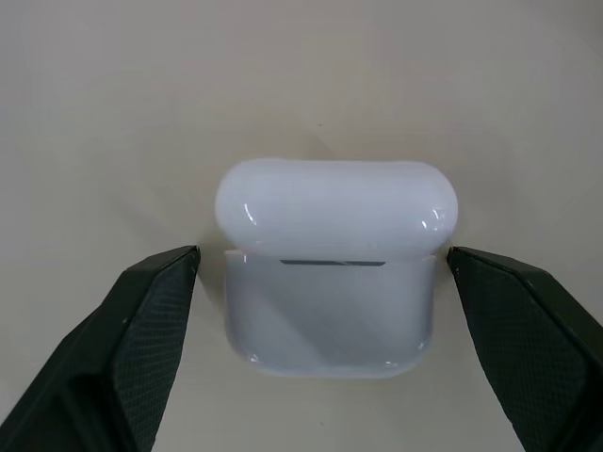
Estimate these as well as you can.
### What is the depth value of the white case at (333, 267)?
9cm

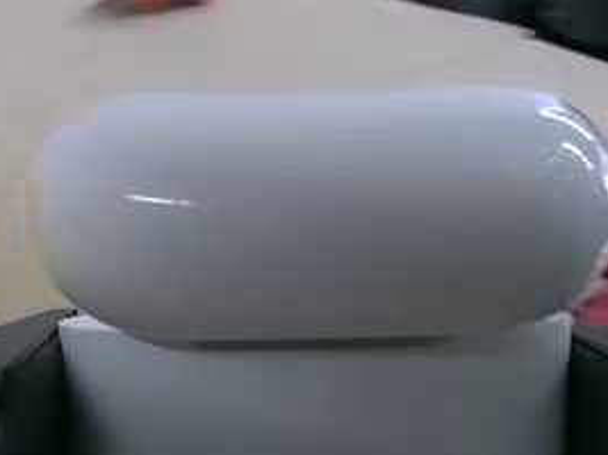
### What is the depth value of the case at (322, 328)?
8cm

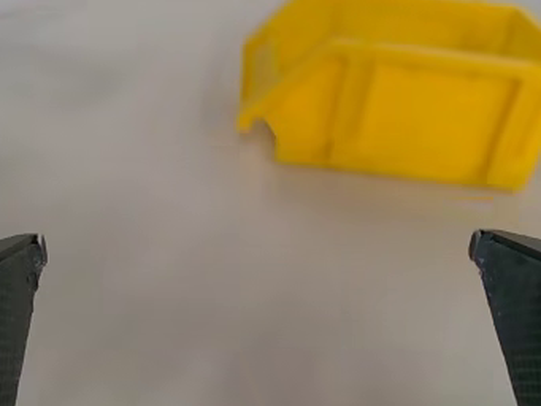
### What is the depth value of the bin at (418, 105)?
34cm

